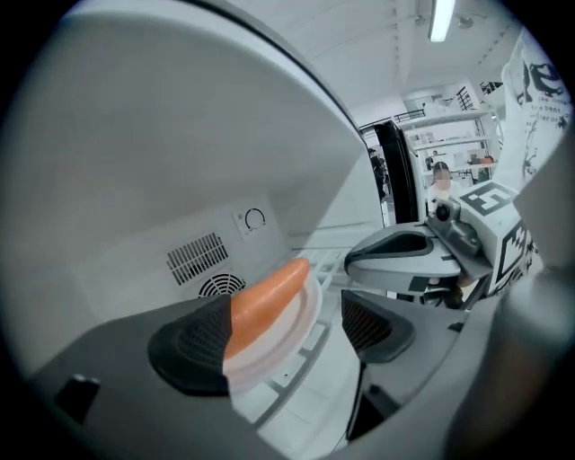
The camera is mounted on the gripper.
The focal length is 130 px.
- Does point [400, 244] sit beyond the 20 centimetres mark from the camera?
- No
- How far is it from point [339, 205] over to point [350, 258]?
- 10.3 centimetres
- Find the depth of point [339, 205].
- 20.7 centimetres
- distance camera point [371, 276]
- 11.0 centimetres
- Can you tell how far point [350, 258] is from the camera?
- 13.1 centimetres
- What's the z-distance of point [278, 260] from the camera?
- 28.9 centimetres
